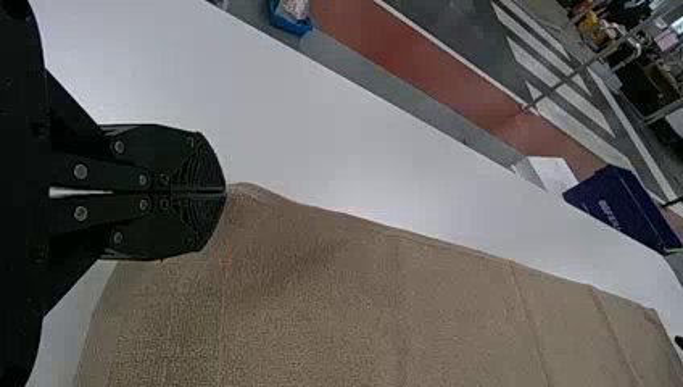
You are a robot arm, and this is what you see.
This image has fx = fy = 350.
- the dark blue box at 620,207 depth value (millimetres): 1940
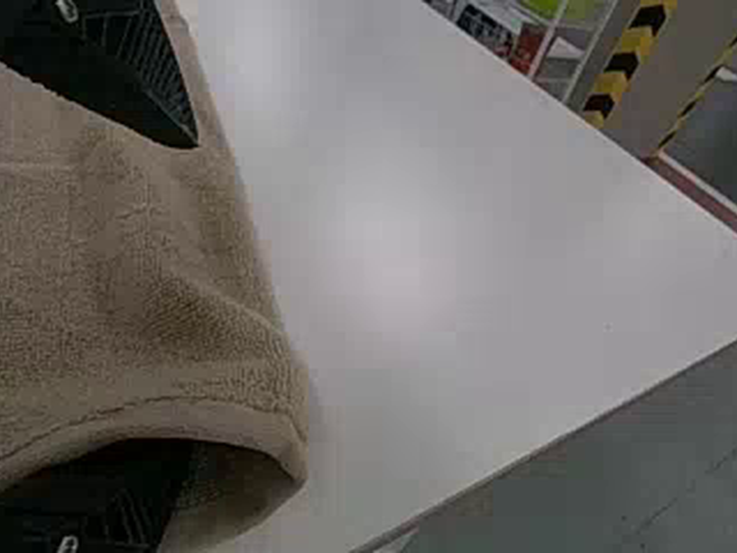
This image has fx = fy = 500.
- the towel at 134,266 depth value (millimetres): 221
